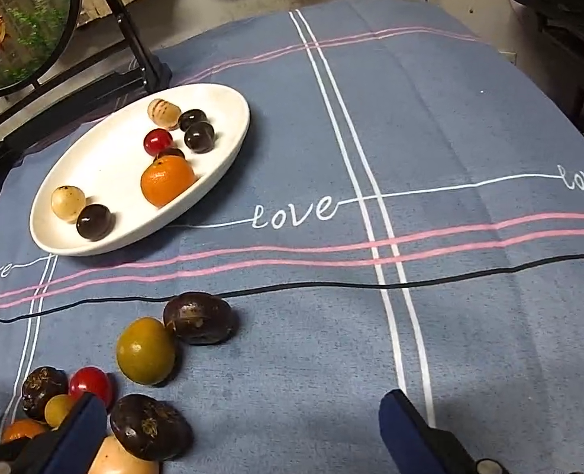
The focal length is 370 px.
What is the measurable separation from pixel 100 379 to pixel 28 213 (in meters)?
0.32

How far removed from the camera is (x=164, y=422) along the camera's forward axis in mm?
165

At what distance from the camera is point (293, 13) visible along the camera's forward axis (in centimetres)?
52.8

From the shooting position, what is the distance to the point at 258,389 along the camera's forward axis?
7.61 inches

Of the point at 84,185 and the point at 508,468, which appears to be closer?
the point at 508,468

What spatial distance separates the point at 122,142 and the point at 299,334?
0.34m

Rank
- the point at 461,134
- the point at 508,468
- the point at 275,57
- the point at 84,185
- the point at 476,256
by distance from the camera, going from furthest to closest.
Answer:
the point at 275,57, the point at 84,185, the point at 461,134, the point at 476,256, the point at 508,468

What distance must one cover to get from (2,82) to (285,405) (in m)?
0.59

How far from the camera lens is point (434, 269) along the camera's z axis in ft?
0.69

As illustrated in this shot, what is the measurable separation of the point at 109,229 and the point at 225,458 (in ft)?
0.77

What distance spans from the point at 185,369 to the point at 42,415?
0.400 ft

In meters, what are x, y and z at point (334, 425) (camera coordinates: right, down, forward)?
(0.024, 0.096, 0.170)

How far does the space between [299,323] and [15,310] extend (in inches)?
11.47

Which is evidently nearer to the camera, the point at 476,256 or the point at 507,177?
the point at 476,256

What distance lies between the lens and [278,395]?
188 mm

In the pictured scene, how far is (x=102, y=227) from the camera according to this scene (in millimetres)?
292

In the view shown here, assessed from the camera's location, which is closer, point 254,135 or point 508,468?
point 508,468

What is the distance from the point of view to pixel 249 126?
0.35m

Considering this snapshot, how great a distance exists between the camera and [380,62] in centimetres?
37.1

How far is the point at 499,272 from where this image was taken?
19.8 centimetres

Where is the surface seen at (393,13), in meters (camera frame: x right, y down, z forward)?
(0.162, -0.343, 0.463)

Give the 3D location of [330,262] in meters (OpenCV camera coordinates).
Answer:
(0.025, 0.016, 0.235)

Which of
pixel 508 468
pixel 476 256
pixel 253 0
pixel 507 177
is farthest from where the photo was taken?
pixel 253 0
